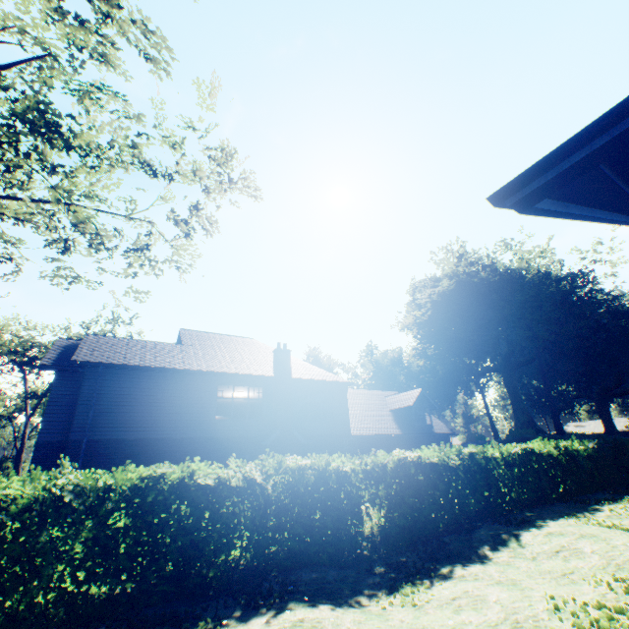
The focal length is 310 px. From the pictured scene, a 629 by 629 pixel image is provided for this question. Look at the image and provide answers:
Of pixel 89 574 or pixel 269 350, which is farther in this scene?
pixel 269 350

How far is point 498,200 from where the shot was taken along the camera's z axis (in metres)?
2.59

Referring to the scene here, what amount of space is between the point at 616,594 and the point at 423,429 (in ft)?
64.7

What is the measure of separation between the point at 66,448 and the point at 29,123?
540 inches

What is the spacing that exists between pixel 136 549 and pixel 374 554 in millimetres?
5989

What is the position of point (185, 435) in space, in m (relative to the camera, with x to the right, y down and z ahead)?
(-6.56, 6.16, 15.97)

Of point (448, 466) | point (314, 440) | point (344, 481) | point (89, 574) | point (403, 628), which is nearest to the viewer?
point (403, 628)

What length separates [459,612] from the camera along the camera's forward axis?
5340 millimetres

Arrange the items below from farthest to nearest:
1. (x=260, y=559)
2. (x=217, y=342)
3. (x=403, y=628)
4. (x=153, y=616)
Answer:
(x=217, y=342) → (x=260, y=559) → (x=153, y=616) → (x=403, y=628)

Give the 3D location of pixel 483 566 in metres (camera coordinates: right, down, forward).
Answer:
(3.90, 5.84, 7.28)

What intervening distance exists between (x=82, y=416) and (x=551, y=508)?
19.9 meters

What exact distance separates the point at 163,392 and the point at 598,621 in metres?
16.7

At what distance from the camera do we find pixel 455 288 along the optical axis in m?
44.2

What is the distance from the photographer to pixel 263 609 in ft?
17.7

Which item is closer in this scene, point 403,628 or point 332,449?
point 403,628

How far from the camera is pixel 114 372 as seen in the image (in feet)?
50.7

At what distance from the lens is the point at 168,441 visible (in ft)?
50.9

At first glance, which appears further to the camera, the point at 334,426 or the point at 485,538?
the point at 334,426

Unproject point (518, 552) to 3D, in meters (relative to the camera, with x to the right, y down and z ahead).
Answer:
(5.22, 6.10, 8.05)

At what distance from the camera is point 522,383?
57.2 m

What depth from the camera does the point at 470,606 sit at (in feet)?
18.0

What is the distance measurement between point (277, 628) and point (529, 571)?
5.79 meters

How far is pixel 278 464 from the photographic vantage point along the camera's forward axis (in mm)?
8133
